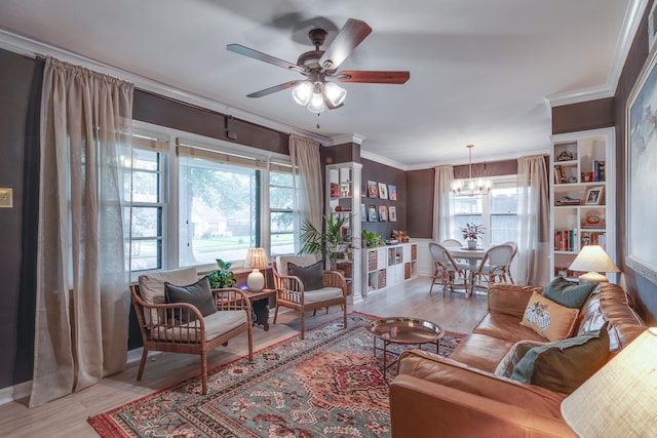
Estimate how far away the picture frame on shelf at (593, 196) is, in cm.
329.9
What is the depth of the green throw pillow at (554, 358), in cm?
117.0
